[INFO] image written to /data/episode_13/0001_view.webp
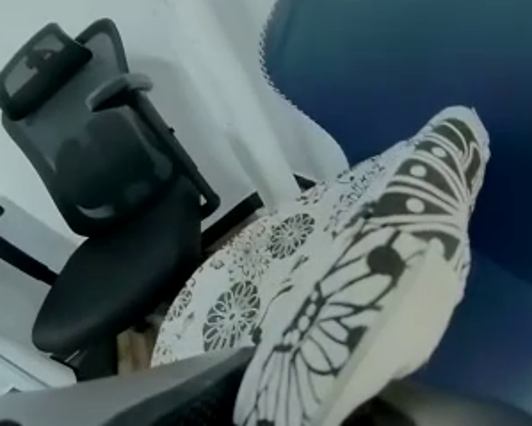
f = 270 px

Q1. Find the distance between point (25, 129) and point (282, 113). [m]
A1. roughly 0.866 m

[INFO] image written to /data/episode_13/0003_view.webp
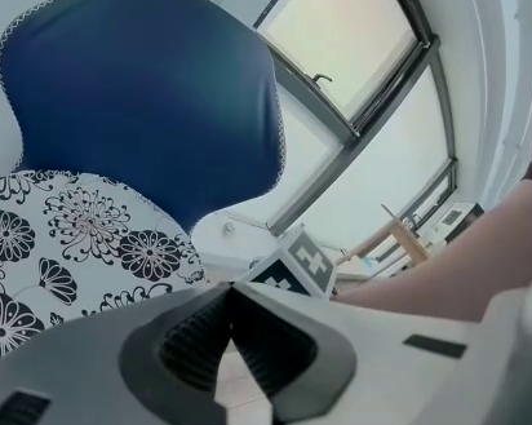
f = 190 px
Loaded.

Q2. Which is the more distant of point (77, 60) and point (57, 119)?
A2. point (57, 119)

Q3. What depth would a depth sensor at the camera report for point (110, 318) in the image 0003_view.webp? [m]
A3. roughly 0.057 m

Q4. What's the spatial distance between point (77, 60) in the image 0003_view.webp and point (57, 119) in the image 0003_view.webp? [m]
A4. roughly 0.094 m

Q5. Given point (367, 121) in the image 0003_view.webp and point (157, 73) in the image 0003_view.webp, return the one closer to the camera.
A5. point (157, 73) in the image 0003_view.webp

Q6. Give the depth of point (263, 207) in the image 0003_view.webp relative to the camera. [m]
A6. roughly 1.308 m

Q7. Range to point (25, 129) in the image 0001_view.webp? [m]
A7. roughly 0.702 m

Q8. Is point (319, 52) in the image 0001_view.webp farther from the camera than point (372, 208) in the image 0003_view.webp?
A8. no

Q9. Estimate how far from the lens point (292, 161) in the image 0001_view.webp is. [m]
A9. roughly 1.039 m

